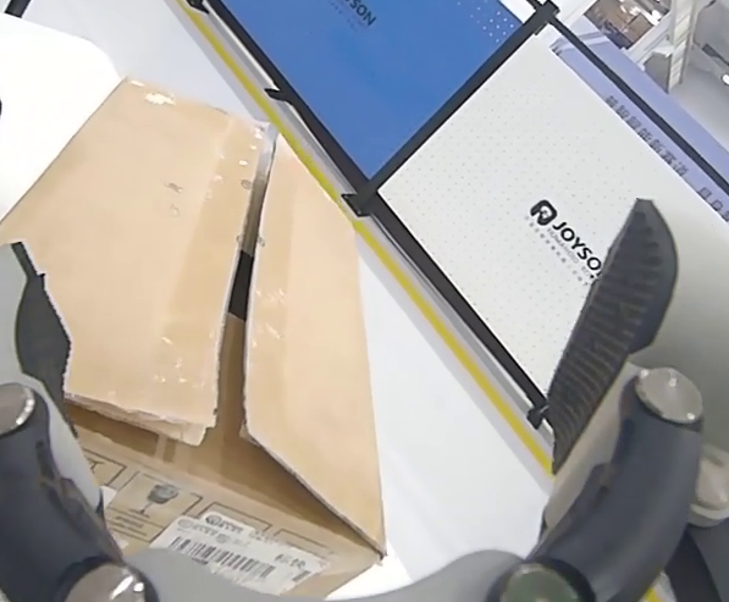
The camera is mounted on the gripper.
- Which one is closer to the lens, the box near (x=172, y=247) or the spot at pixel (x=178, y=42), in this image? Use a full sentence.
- Measured from the camera, the closer of the box near (x=172, y=247) and the spot at pixel (x=178, y=42) is the box near (x=172, y=247).
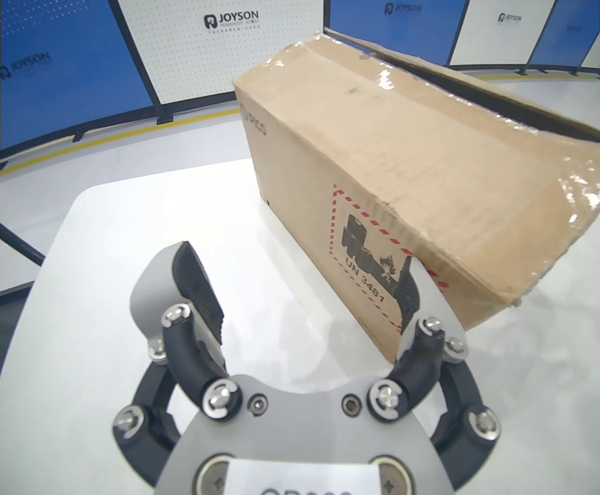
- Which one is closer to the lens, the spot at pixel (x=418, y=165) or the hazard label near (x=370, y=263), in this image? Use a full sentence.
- Measured from the camera, the closer of the spot at pixel (x=418, y=165) and the hazard label near (x=370, y=263) is the spot at pixel (x=418, y=165).
